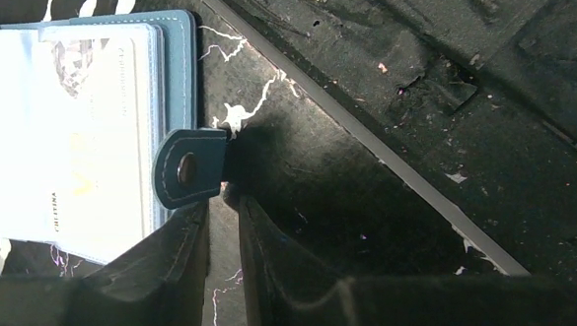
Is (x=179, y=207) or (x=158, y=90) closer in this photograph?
(x=179, y=207)

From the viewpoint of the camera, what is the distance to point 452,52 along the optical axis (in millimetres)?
124

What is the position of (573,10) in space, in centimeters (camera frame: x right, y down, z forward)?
(6.8, -3.7, 11.2)

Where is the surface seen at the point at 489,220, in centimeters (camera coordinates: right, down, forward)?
(6.1, 1.8, 14.1)

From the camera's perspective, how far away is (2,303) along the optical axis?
0.097 ft

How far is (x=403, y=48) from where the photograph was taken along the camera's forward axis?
0.444ft

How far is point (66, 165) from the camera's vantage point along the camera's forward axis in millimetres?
165

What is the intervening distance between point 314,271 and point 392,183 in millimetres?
58

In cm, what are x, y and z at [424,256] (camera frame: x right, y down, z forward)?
(4.0, 2.8, 13.4)

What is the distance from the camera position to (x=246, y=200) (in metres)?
0.138

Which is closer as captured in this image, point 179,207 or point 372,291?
point 372,291

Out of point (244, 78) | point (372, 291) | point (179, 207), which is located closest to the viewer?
point (372, 291)

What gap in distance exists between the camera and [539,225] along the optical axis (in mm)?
136

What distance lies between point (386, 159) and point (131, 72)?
0.301ft

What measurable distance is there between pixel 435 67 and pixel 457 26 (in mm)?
16

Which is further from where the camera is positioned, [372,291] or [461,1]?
[461,1]

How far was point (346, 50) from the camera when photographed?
0.464 feet

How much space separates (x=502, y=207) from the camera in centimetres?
13.9

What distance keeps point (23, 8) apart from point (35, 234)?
103 millimetres

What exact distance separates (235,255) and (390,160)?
0.066 m

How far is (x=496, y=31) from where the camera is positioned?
0.118m

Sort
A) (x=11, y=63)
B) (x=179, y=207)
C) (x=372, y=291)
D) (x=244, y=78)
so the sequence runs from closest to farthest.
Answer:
(x=372, y=291) → (x=179, y=207) → (x=244, y=78) → (x=11, y=63)
